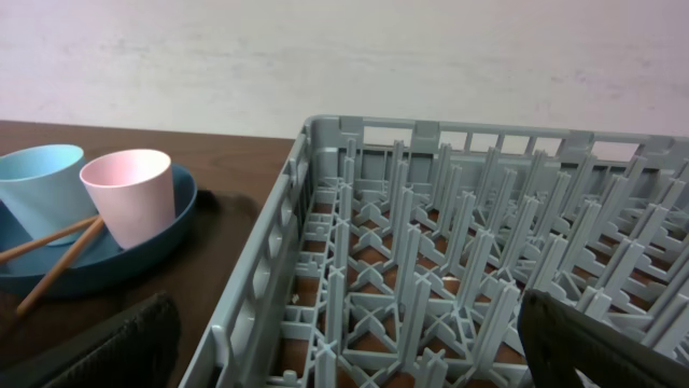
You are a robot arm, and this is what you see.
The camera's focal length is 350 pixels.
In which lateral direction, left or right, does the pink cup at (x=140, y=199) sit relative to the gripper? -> Left, judging by the image.
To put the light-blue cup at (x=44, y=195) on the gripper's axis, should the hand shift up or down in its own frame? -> It's down.
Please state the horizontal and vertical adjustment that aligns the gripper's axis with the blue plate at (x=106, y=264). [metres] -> You'd move 0.191m left and 0.098m down.
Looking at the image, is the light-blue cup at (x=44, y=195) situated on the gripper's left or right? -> Left.
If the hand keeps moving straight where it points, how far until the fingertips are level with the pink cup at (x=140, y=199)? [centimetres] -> 20.5cm from the fingertips.
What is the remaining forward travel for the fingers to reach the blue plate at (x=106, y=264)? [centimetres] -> Around 15.7cm to go.
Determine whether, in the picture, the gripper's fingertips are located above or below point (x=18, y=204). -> The gripper's fingertips appear below point (x=18, y=204) in the picture.
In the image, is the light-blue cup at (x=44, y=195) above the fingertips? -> Yes.
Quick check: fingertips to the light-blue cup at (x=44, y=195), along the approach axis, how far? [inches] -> 8.2in in the pointing direction.
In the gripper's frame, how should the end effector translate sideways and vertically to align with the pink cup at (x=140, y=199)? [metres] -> You'd move 0.180m left and 0.063m down.
